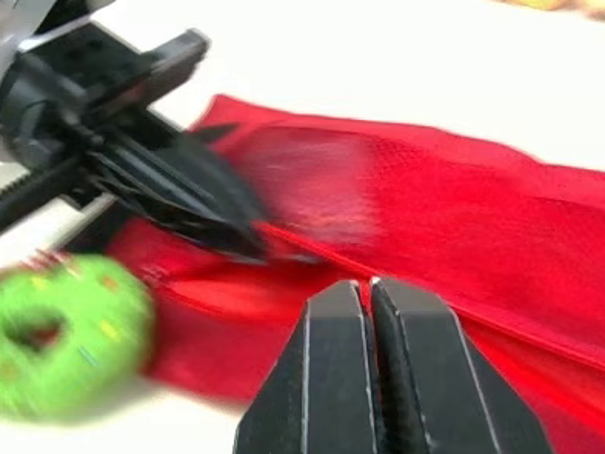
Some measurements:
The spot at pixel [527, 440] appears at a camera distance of 62mm.
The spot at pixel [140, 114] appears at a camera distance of 222mm.
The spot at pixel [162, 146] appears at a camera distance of 214mm.
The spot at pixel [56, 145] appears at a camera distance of 212mm.
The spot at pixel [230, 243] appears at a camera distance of 210mm.
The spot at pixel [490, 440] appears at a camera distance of 61mm.
